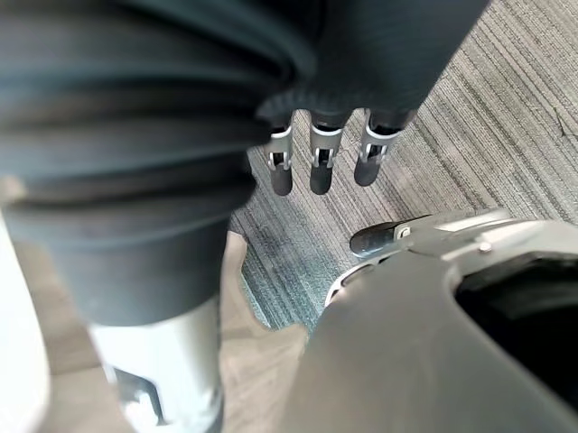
From this vantage point, how far off is the spot at pixel x=97, y=168?
A) 4.8cm
B) 2.3cm
-> A
Which of the spot at pixel x=544, y=56 and the spot at pixel x=380, y=157 is at the greater distance from the camera?
A) the spot at pixel x=380, y=157
B) the spot at pixel x=544, y=56
-> B
The spot at pixel x=418, y=185 and the spot at pixel x=400, y=348: which is further from the camera?
A) the spot at pixel x=418, y=185
B) the spot at pixel x=400, y=348
-> A
